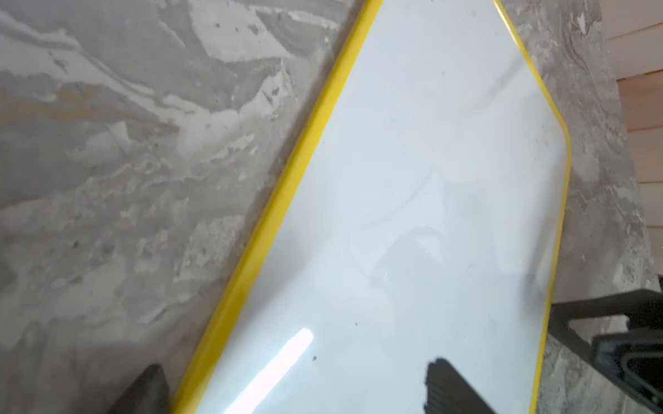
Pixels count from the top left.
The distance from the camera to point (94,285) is 87 millimeters.
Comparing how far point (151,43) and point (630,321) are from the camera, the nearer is point (151,43).
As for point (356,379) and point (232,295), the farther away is point (356,379).
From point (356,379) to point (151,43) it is 128 millimeters.
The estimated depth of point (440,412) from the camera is 92 millimeters.
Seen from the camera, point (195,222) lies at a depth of 104 millimeters.
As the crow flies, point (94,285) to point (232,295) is 37 millimeters.
